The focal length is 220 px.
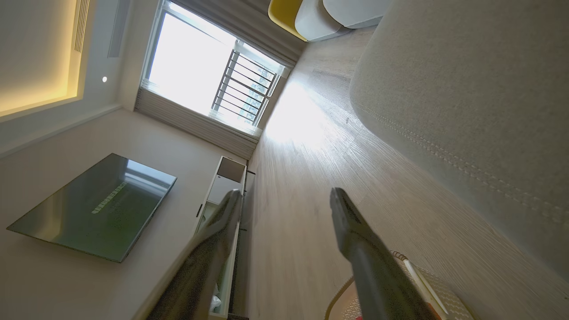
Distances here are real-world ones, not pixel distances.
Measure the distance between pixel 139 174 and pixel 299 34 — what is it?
220.8 centimetres

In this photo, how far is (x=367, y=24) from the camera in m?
1.11

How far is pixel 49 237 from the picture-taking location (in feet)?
4.50

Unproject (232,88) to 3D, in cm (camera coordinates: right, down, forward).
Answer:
(-82.3, -115.3, 351.7)

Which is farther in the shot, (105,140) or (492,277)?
(105,140)

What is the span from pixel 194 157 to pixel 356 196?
272.1 cm

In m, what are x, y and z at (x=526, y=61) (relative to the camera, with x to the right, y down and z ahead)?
(0.175, -0.072, 0.150)

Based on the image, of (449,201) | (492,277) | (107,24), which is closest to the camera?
(492,277)

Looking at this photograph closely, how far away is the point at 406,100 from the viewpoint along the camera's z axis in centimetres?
26.2

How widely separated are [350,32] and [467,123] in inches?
66.63

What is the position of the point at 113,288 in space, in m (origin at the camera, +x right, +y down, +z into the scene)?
(-1.104, 0.822, 1.384)

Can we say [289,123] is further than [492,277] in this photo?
Yes

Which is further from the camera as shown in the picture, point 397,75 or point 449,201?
point 449,201

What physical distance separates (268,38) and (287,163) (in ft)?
7.36

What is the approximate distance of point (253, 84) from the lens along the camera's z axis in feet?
11.53

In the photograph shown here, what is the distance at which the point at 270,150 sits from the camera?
260.9 centimetres

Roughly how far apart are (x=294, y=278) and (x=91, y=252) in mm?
1388

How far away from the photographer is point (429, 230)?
0.54 m

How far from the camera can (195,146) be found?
3.35 meters

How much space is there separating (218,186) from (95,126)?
1871 mm

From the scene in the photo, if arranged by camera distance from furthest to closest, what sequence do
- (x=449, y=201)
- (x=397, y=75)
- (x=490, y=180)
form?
(x=449, y=201), (x=397, y=75), (x=490, y=180)

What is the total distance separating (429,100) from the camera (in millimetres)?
228

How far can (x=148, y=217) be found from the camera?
184.4cm
